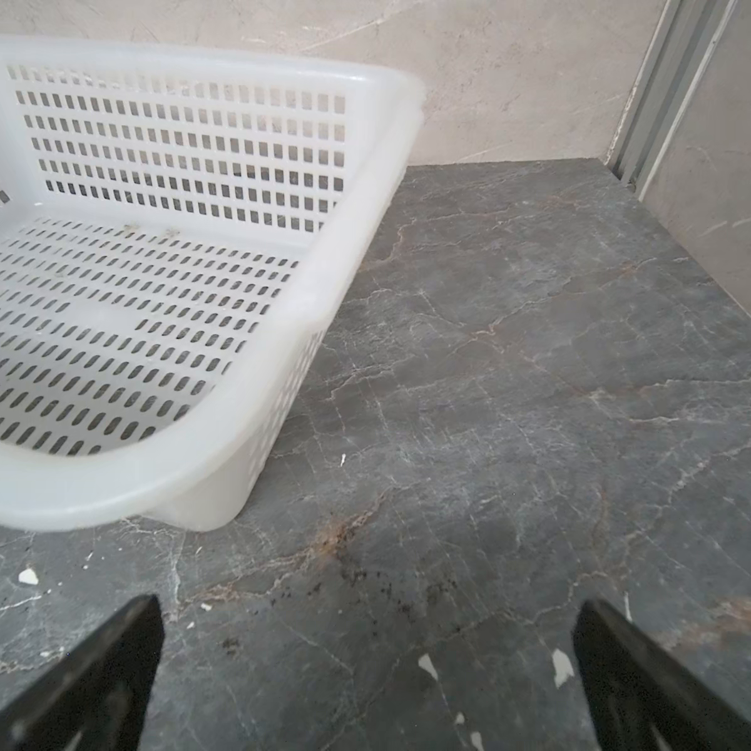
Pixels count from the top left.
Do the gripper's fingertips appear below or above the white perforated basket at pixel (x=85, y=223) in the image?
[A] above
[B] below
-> [B]
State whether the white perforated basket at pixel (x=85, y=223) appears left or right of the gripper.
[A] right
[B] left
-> [B]
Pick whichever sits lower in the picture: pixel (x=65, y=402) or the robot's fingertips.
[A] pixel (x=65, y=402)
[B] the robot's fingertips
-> [B]
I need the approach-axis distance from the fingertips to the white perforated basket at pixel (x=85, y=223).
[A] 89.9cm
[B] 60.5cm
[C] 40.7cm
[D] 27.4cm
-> [D]
